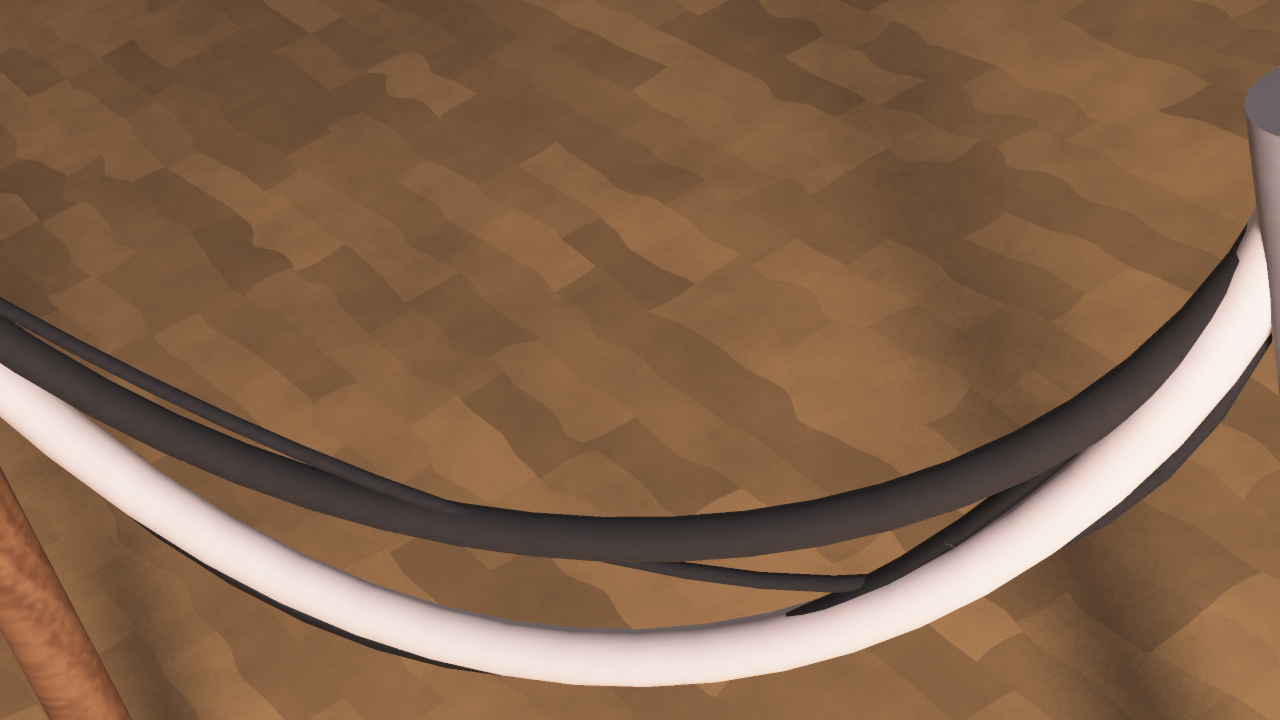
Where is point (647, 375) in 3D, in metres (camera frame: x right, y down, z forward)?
(0.003, 0.007, 1.008)

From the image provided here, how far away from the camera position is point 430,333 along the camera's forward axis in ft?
3.534

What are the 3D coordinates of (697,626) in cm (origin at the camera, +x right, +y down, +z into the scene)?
(1.2, 5.5, 49.0)

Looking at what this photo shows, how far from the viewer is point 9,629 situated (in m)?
0.562

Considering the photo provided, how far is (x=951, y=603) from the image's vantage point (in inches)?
17.62

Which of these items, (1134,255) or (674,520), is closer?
(674,520)

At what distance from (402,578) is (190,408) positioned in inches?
17.60

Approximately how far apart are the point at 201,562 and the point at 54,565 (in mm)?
500

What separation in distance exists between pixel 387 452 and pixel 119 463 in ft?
1.615

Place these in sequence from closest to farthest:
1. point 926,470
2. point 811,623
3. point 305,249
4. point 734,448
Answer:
point 926,470 < point 811,623 < point 734,448 < point 305,249

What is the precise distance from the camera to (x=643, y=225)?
1.106 metres

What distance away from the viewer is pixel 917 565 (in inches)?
17.71

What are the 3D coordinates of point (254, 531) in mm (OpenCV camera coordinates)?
(-85, 38, 524)

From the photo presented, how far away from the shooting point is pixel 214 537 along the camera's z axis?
1.706ft

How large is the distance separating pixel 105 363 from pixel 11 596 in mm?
85

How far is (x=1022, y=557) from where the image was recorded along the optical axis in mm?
433

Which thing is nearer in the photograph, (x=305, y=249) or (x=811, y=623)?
(x=811, y=623)

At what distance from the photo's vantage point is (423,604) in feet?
1.696

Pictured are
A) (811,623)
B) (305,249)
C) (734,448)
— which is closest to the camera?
(811,623)

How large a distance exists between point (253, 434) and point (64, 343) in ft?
0.147

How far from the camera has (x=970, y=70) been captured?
3.754 feet

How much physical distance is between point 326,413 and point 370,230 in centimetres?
14.8

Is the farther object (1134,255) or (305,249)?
(305,249)
